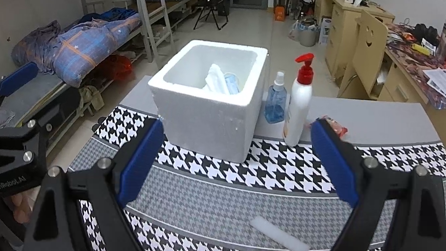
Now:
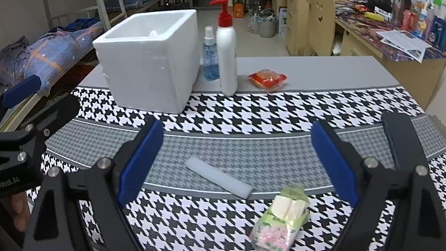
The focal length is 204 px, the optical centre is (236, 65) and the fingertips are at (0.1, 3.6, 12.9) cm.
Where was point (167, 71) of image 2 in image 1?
[241, 132]
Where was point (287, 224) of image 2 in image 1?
out of view
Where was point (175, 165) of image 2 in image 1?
[239, 221]
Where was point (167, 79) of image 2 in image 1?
[238, 138]
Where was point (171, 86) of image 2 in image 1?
[241, 143]
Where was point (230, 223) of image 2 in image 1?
out of view
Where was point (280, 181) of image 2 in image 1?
[333, 240]
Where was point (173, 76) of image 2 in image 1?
[245, 136]
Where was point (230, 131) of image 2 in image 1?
[293, 188]
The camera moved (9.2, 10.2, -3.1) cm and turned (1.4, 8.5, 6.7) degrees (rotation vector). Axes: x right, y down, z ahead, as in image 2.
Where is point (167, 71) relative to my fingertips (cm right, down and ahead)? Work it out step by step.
In image 1: (241, 132)
Lens distortion: small
With the camera's turn undone = (241, 132) rotated by (-1.4, -8.5, -6.7) degrees = (219, 139)
Disparity in y = 139 - 71 = 68 px
Pixels from centre = 139 - 65 = 74 px
Depth = (focal length * move down - pixels from centre * move ahead) / disparity = (204 * 10.2 - 74 * (-3.1)) / 68 = (2080.8 - (-229.4)) / 68 = 2310.2 / 68 = 34.0 cm
Right of the camera ~ -12.0 cm
Down from the camera ~ 1.1 cm
From the fingertips = (right, down, depth) - fingertips = (-12.0, 1.1, 34.0) - (0.1, 3.6, 12.9) = (-12.1, -2.5, 21.1) cm
Would the fingertips close on that exact spot? no
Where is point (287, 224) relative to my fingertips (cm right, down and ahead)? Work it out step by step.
In image 1: out of view, so can't triangulate
Depth by eye ~ 17.1 cm
Right of the camera ~ 5.7 cm
Down from the camera ~ 17.8 cm
From the fingertips = (right, down, depth) - fingertips = (5.7, 17.8, 17.1) - (0.1, 3.6, 12.9) = (5.6, 14.2, 4.2) cm
Would the fingertips close on that exact spot? no
